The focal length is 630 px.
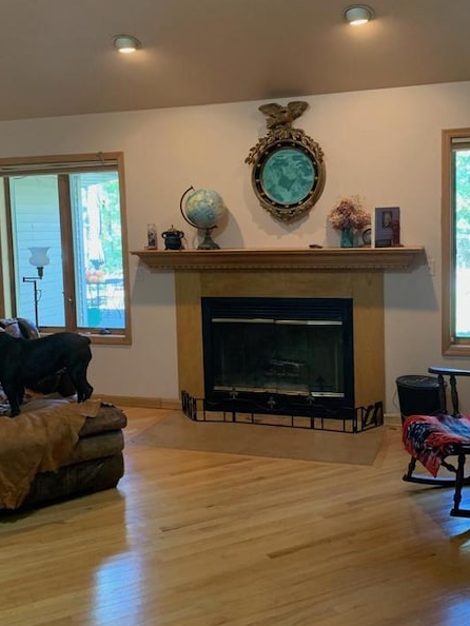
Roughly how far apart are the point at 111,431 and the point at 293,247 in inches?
81.1

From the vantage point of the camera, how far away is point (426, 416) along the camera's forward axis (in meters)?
3.48

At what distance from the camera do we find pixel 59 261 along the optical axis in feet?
18.5

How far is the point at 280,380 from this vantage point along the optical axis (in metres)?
5.06

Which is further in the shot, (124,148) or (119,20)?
(124,148)

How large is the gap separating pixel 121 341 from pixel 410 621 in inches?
141

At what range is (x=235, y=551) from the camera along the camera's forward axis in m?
2.91

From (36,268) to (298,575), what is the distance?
12.9 feet

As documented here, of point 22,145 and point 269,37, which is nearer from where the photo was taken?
point 269,37

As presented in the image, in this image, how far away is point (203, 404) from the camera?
5172mm

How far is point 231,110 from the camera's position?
4.91 m

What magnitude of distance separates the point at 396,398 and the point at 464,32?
256 cm

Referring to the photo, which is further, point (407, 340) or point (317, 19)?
point (407, 340)

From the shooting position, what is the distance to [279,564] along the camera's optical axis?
9.15ft

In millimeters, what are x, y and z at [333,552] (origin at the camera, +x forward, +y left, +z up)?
(2866, -443, -1075)

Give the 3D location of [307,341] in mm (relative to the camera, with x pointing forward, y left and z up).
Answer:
(4956, -567, -225)

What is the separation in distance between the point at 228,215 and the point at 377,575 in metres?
3.07

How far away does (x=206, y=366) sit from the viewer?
5186 mm

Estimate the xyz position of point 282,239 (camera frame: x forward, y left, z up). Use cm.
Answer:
(490, -37, 57)

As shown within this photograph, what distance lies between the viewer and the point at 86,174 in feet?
17.8

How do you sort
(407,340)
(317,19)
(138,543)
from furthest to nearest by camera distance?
(407,340), (317,19), (138,543)

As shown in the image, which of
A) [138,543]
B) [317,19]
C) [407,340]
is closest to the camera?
[138,543]

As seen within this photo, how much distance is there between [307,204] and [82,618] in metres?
3.24
